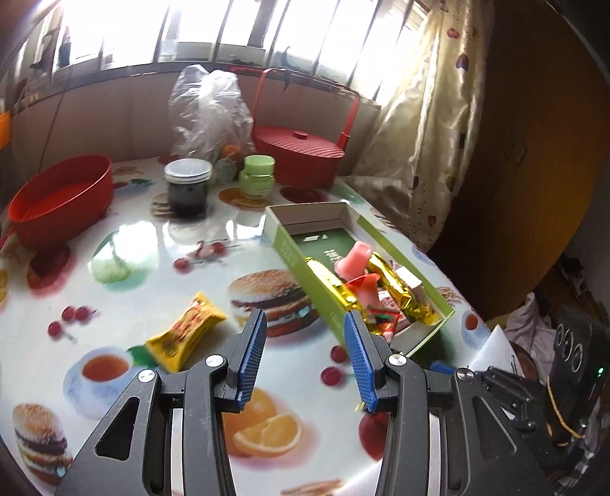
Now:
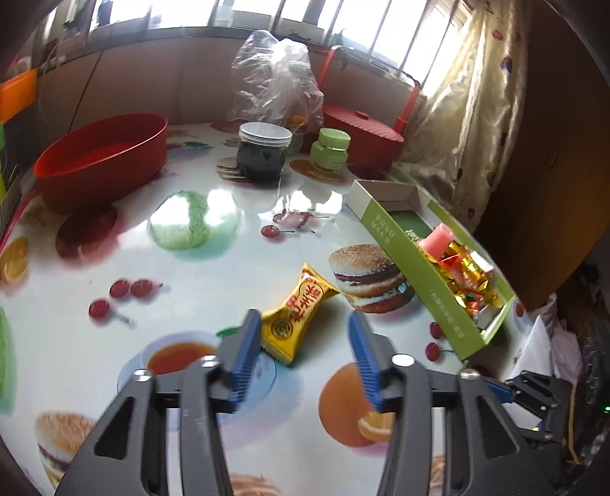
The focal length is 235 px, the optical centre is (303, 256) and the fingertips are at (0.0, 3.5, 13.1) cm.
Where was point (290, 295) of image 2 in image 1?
[176, 321]
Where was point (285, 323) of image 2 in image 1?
[172, 344]
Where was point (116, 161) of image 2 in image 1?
[67, 207]
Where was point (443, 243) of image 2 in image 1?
[359, 262]
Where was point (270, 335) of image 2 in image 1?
[161, 353]
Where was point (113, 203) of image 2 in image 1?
[67, 242]
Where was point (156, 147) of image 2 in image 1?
[101, 190]
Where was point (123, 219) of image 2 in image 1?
[73, 257]
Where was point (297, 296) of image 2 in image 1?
[182, 322]
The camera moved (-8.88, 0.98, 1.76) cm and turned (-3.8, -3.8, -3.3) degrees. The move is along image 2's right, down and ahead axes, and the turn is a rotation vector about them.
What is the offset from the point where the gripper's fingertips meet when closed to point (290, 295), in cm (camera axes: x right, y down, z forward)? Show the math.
In image 1: (176, 321)
Lens distortion: too large to triangulate
Depth by eye ~ 16.4 cm
Right of the camera = (x - centre x) * depth / focal length = (290 - 303) * 16.4 / 235 = -0.9 cm
Down from the camera = (y - centre y) * depth / focal length = (295 - 256) * 16.4 / 235 = 2.7 cm
From the fingertips = (right, down, depth) - fingertips = (-0.9, 2.7, 16.4) - (0.0, 3.5, 13.1) = (-0.9, -0.8, 3.3) cm
If I closed now, would that point be between the fingertips? no
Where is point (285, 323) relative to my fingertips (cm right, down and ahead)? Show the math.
In image 1: (172, 344)
Lens distortion: too large to triangulate
Depth by eye ~ 15.4 cm
Right of the camera = (x - centre x) * depth / focal length = (285 - 303) * 15.4 / 235 = -1.2 cm
Down from the camera = (y - centre y) * depth / focal length = (323 - 256) * 15.4 / 235 = 4.4 cm
From the fingertips = (right, down, depth) - fingertips = (-1.2, 4.4, 15.4) - (0.0, 3.5, 13.1) = (-1.2, 0.9, 2.3) cm
If I closed now, would that point be between the fingertips? no
